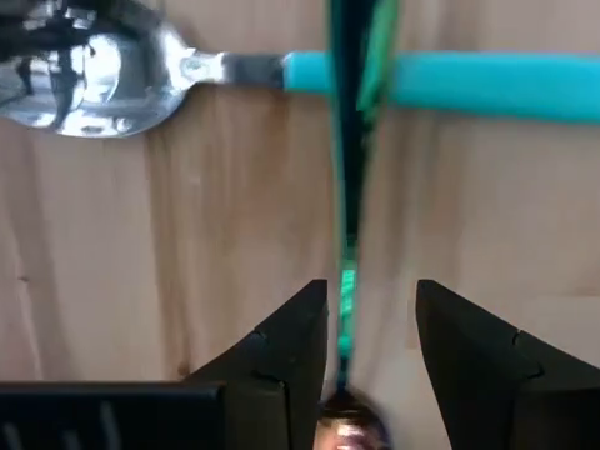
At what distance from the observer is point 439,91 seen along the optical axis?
0.116 m

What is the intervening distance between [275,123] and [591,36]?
0.104 metres

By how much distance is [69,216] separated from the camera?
0.445 feet

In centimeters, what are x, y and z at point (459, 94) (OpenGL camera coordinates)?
(4.7, 3.9, -11.6)

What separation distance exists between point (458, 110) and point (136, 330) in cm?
13.0

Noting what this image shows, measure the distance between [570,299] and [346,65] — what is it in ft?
0.398

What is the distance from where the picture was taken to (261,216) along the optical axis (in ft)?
0.445

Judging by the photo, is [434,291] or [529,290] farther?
[529,290]

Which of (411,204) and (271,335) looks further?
(411,204)

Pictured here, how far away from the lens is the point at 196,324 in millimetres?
146

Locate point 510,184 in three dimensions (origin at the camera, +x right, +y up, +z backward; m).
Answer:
(0.072, 0.014, -0.132)

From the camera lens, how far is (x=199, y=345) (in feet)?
0.487

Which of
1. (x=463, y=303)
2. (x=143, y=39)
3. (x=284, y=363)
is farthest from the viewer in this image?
(x=143, y=39)

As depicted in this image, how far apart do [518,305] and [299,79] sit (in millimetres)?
113

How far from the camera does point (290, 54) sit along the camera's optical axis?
0.120 meters

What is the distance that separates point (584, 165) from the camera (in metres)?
0.130

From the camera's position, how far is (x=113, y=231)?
0.449ft

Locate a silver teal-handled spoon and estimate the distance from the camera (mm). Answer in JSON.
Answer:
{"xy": [63, 81], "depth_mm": 117}
